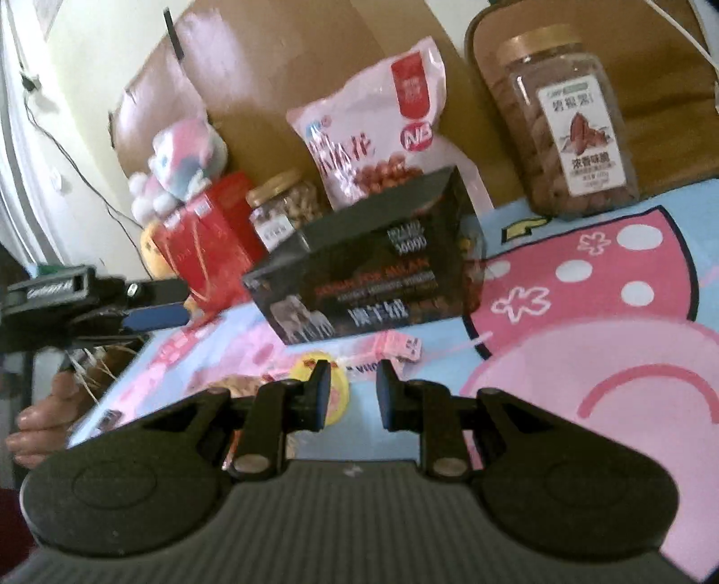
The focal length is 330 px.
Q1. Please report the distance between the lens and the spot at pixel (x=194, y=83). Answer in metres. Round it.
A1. The z-distance from the camera to the spot at pixel (x=194, y=83) is 0.47 m.

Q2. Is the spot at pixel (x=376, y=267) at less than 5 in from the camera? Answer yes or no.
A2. No

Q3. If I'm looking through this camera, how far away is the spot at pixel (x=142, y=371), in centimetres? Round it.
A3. Relative to the camera, the spot at pixel (x=142, y=371) sits at a depth of 52 cm.

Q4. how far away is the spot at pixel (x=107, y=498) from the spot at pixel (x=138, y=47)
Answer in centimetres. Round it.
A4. Going straight from the spot at pixel (x=138, y=47) to the spot at pixel (x=107, y=498) covers 80 cm.

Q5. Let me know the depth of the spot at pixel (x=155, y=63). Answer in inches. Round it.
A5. Along the camera's viewing axis, the spot at pixel (x=155, y=63) is 18 in out.

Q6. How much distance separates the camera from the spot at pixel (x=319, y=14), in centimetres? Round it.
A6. The depth of the spot at pixel (x=319, y=14) is 34 cm.

